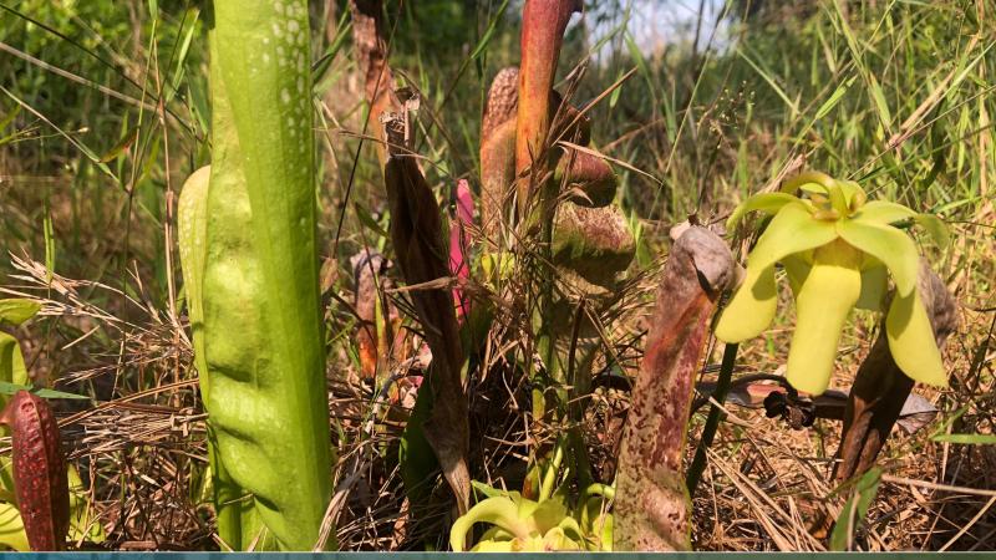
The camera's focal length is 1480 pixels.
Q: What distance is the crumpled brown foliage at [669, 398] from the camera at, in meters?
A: 0.41m
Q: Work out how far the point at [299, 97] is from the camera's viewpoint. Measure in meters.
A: 0.41m
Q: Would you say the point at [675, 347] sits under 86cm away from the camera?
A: Yes
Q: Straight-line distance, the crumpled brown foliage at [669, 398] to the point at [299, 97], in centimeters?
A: 13cm
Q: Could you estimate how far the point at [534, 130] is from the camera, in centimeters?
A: 48cm
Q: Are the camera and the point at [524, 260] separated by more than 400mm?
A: Yes
